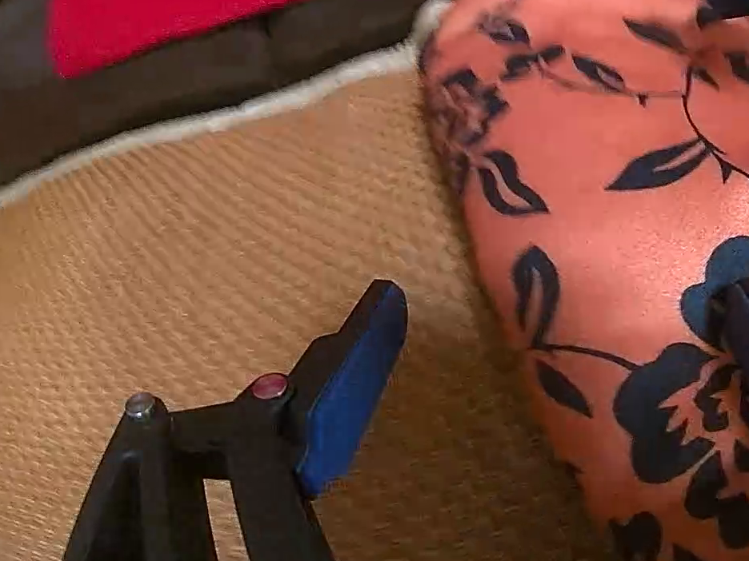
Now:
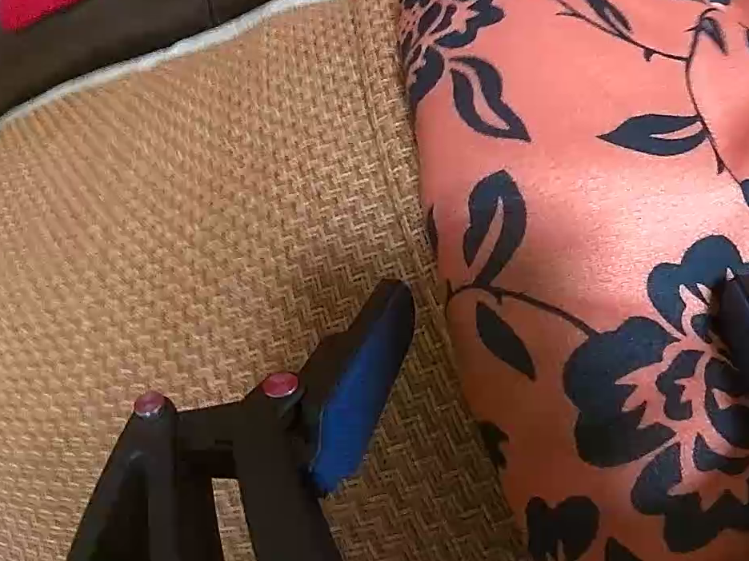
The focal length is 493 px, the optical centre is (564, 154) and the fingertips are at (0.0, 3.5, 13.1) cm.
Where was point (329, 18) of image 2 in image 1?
[404, 85]
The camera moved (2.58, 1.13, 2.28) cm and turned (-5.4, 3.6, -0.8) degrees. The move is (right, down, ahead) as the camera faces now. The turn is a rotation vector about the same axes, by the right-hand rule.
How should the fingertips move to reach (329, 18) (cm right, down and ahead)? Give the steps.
In image 1: (404, 85)
Lens distortion: too large to triangulate
Depth by eye ≈ 26.0 cm
Right of the camera ≈ -13.9 cm
Down from the camera ≈ -8.1 cm
From the fingertips = (right, down, depth) - fingertips = (-13.9, -8.1, 26.0) - (0.0, 3.5, 13.1) = (-13.9, -11.6, 12.9) cm
Between the fingers? no
